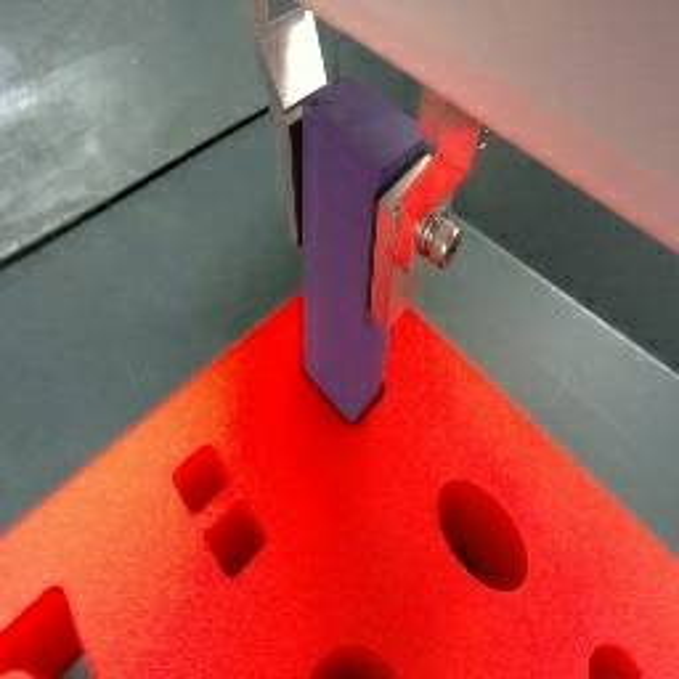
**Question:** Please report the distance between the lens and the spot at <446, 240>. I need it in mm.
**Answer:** About 107 millimeters from the camera.

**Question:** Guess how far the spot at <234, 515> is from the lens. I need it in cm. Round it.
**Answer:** 17 centimeters.

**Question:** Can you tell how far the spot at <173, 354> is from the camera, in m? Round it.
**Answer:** It's about 0.26 meters away.

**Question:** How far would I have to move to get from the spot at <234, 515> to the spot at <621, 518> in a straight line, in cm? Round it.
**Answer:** Roughly 15 centimeters in a straight line.

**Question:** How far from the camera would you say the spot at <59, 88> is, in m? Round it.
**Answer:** About 0.32 meters.

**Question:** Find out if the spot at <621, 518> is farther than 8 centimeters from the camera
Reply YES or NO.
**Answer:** YES

